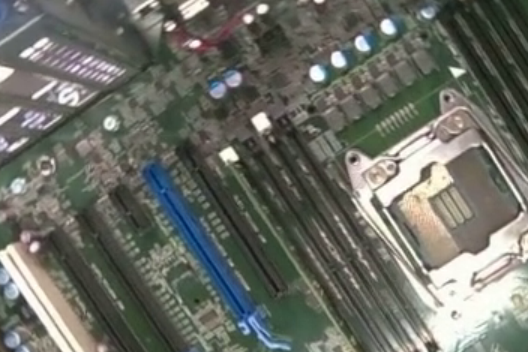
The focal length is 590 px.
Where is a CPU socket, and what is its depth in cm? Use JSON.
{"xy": [450, 199], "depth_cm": 29.9}
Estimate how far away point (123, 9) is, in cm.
27.3
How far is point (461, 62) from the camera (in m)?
0.296
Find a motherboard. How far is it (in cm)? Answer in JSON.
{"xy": [374, 187], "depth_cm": 29.5}
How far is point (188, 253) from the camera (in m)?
0.306
